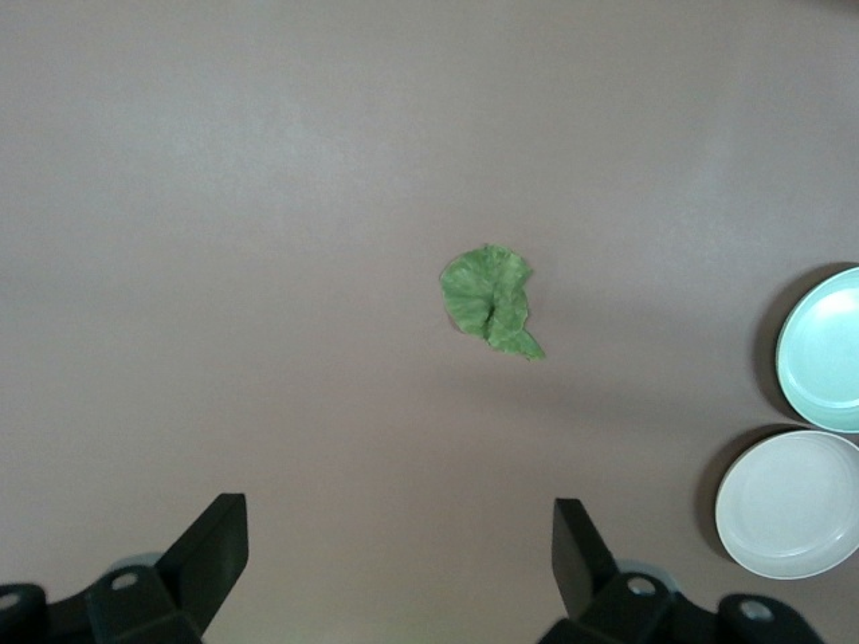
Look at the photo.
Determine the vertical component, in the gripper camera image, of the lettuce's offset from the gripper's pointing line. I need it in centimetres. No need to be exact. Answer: up by 5
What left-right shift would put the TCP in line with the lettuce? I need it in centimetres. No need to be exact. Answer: right by 8
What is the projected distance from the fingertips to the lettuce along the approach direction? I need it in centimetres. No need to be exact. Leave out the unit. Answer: 44
